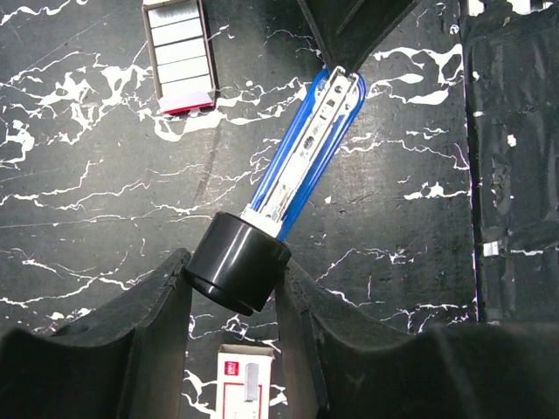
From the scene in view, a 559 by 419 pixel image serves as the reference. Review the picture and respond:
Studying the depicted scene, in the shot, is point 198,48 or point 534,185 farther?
point 534,185

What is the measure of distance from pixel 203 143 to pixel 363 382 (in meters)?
0.23

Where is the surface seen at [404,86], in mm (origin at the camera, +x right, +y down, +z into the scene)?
(85, -84, 268)

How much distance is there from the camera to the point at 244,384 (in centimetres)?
25.7

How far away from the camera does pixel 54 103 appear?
260 mm

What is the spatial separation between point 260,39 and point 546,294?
266 millimetres

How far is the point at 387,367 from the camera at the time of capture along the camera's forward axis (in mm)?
45

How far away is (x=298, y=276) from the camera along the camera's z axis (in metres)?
0.11

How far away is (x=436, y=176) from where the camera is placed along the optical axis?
0.27m

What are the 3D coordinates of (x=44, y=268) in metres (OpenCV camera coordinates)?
(-0.176, 0.044, 0.264)

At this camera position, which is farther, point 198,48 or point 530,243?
point 530,243

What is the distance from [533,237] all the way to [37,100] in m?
0.37

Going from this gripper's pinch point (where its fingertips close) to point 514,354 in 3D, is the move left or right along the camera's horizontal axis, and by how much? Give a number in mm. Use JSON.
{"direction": "right", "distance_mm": 38}

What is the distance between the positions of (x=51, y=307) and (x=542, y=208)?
1.180 feet

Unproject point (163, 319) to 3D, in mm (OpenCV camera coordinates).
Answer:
(-26, 25, 83)

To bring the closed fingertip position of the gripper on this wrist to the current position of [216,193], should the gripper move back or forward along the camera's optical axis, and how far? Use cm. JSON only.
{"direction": "forward", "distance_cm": 11.8}

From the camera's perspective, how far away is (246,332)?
0.27m

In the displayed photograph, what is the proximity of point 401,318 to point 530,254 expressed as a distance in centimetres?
9.9

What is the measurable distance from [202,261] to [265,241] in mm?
22

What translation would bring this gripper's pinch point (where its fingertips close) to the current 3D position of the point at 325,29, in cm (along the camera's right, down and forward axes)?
(4.3, -12.0, 6.6)

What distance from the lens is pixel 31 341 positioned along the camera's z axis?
0.04 m

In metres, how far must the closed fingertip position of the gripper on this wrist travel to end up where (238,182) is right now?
0.12

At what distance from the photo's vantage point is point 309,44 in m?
0.27

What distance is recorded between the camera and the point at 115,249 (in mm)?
266
